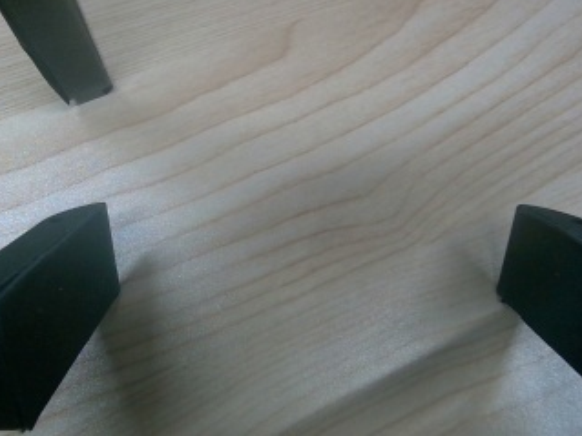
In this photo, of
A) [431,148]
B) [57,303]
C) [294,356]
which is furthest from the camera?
[431,148]

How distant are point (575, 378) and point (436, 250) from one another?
0.133 ft

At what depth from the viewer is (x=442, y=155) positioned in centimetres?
11.3

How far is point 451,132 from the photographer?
117mm

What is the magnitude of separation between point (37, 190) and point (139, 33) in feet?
0.194

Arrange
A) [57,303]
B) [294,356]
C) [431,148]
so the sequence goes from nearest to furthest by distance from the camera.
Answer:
[57,303]
[294,356]
[431,148]

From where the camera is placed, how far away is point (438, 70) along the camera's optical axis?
12.6 centimetres

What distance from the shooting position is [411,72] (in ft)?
0.410

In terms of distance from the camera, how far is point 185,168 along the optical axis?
10.5 cm

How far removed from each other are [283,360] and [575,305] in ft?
0.185

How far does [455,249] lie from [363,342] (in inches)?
1.35

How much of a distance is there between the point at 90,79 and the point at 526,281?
0.375 ft

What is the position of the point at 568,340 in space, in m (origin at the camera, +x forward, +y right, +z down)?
(0.070, 0.048, 0.021)

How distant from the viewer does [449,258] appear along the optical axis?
10.1cm

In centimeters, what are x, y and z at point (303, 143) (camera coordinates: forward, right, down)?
(11.1, 0.3, -2.1)

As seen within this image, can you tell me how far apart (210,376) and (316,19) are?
113 mm

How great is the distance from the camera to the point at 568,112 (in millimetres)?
123

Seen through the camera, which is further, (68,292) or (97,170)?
(97,170)

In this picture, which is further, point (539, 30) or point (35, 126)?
point (539, 30)

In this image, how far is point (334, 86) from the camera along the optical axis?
120 millimetres

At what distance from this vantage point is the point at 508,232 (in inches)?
4.15

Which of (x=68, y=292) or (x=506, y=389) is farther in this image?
(x=506, y=389)

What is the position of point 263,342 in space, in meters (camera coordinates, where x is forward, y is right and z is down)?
(0.090, -0.006, 0.028)
